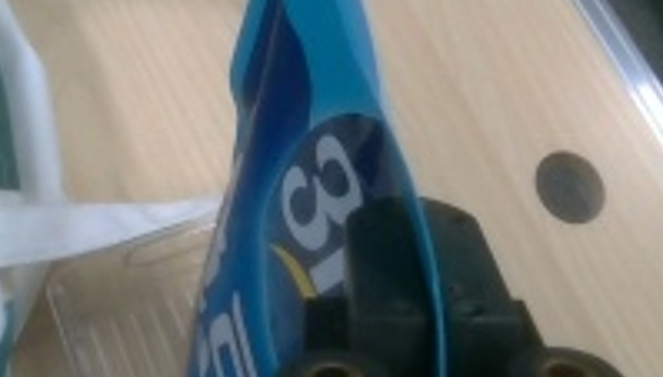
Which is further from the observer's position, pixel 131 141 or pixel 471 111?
pixel 471 111

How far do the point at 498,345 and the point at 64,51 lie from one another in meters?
0.39

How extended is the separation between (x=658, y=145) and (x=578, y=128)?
6.1 cm

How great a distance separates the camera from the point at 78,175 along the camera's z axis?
392mm

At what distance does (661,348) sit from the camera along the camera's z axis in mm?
439

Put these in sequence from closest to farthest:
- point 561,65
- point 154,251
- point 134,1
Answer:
point 154,251 → point 134,1 → point 561,65

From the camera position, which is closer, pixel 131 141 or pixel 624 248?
pixel 131 141

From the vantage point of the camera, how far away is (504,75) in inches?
18.93

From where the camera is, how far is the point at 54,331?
365mm

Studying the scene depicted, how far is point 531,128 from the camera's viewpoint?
1.547 feet

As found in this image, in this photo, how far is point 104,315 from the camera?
372mm

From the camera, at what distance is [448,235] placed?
100mm

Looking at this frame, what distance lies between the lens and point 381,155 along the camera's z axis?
108mm

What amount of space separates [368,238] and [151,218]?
0.24 meters

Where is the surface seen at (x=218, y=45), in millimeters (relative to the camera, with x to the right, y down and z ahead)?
(-68, -86, 439)

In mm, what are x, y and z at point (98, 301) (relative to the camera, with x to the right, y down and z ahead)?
(-120, 59, 373)

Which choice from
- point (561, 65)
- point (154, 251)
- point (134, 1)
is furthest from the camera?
point (561, 65)

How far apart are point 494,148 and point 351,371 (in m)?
0.40

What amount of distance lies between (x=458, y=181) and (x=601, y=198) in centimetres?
9.9

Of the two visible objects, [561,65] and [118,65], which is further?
[561,65]

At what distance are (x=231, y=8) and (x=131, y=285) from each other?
182 mm

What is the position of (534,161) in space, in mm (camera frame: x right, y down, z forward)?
(130, -17, 463)

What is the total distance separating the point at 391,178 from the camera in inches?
4.18
